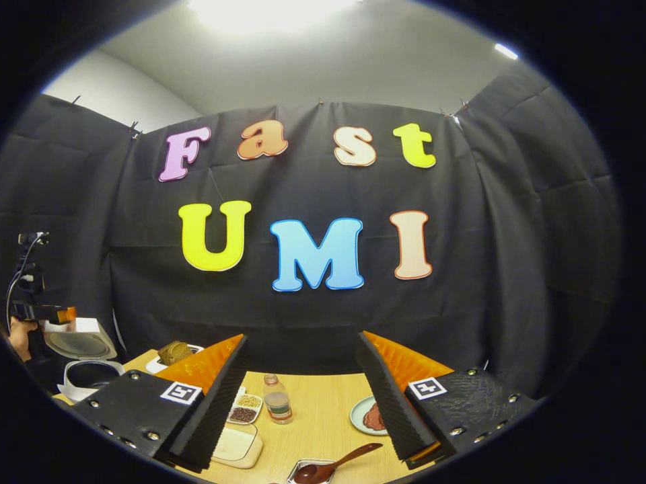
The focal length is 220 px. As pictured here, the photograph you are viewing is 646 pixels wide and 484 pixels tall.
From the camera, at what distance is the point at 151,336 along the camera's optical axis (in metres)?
0.689

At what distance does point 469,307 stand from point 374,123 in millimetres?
1160

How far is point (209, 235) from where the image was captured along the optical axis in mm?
827

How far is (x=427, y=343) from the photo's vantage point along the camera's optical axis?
2.558 ft

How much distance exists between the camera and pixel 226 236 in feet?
2.746

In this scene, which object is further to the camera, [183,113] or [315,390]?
[183,113]

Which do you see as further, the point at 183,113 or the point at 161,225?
the point at 183,113

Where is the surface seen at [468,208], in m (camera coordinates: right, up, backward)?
(0.734, 0.190, -0.892)

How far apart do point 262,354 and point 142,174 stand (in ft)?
3.793

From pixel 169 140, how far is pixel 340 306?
4.193 feet

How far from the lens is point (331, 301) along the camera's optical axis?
82.4 centimetres

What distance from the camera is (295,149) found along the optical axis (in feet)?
3.033

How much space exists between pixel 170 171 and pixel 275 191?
0.559 meters

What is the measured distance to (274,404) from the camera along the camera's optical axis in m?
0.363

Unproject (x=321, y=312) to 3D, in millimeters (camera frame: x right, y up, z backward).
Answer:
(0, -316, -817)

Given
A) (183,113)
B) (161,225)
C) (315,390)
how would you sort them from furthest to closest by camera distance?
(183,113)
(161,225)
(315,390)

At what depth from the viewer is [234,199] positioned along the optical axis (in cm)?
85.8
